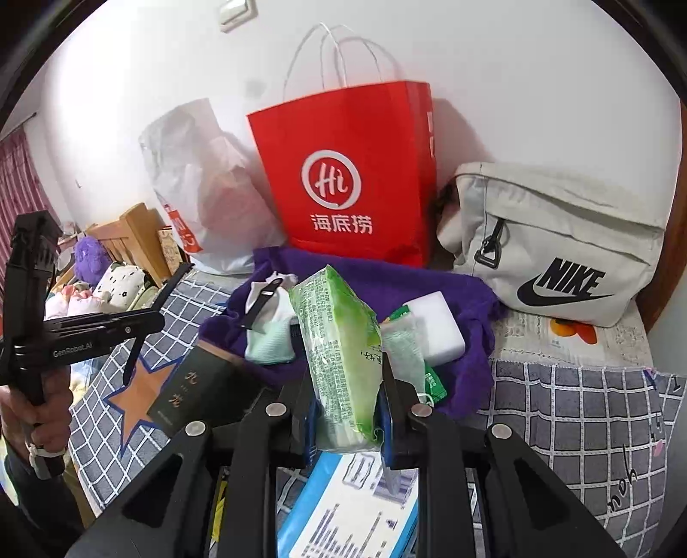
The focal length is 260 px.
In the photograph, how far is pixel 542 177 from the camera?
22.6 cm

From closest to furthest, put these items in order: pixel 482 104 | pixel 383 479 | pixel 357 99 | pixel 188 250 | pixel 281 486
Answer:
pixel 383 479 → pixel 281 486 → pixel 357 99 → pixel 482 104 → pixel 188 250

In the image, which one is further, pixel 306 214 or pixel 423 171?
pixel 306 214

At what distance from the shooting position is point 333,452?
0.087 meters

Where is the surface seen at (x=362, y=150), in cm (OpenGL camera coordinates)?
(1.5, 16.4, -27.7)

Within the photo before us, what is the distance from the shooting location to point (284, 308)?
32.4cm

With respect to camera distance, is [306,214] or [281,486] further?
[306,214]

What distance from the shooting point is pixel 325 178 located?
0.322m

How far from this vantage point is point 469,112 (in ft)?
0.932

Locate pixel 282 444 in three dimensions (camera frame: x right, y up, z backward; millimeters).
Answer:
(-20, -46, -69)

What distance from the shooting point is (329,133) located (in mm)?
276

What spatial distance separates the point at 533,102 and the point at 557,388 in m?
0.374

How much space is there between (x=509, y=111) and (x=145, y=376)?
684 millimetres

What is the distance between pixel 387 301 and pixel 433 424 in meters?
0.286

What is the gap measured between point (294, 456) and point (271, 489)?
17mm

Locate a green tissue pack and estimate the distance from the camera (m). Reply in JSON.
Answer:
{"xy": [339, 344], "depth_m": 0.099}

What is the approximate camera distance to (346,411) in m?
0.087

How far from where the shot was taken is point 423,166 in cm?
28.7
